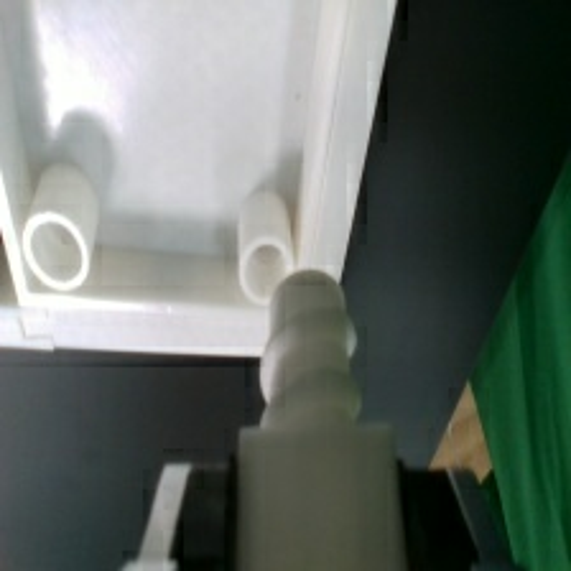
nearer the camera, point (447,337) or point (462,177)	point (462,177)
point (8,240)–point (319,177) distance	0.169 m
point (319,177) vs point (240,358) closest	point (319,177)
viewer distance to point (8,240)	0.218 m
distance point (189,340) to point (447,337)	0.200 m
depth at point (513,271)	0.298 m
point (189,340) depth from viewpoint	0.253 m
